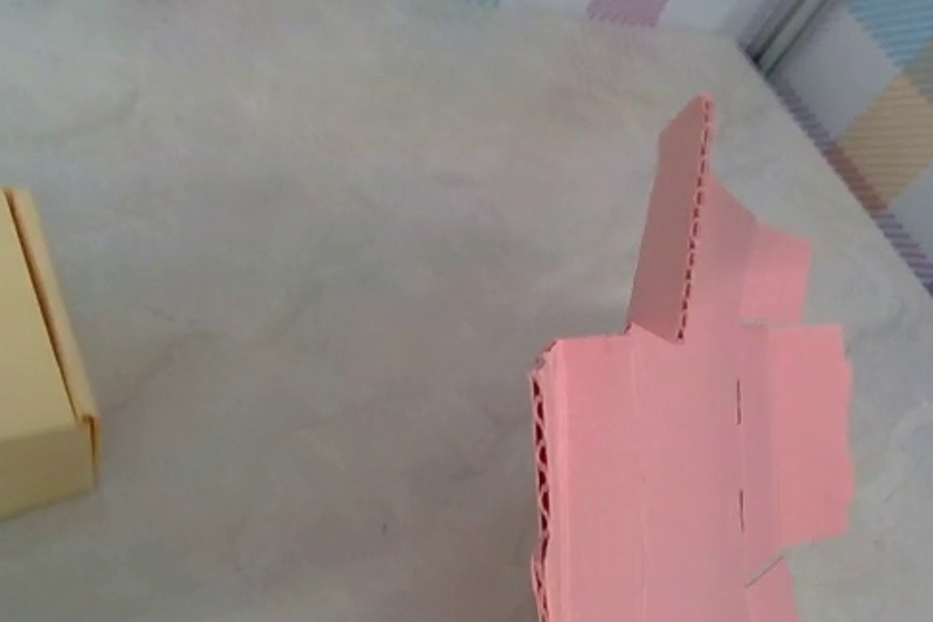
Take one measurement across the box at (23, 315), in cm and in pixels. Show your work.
Physical span: about 11.4 cm
Endpoints: (23, 192), (23, 509)
Span in pixels = 509 - 192 = 317 px
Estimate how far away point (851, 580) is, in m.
0.416
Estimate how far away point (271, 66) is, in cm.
42.9
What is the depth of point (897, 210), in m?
0.732
